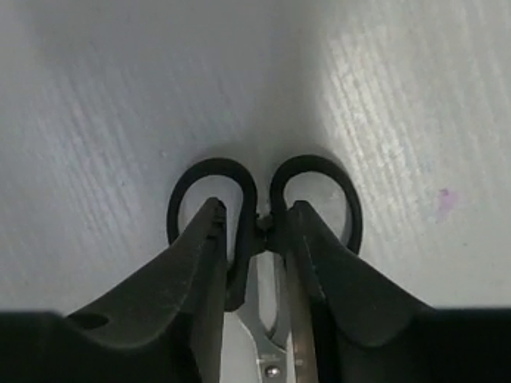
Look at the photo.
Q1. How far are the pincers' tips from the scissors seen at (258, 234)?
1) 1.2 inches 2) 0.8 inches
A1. 1)

